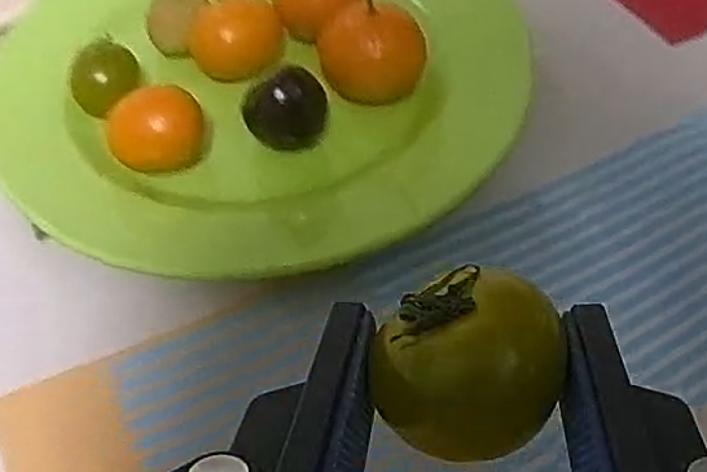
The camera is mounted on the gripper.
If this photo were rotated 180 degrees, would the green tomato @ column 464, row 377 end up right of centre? no
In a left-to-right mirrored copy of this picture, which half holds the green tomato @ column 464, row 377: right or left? left
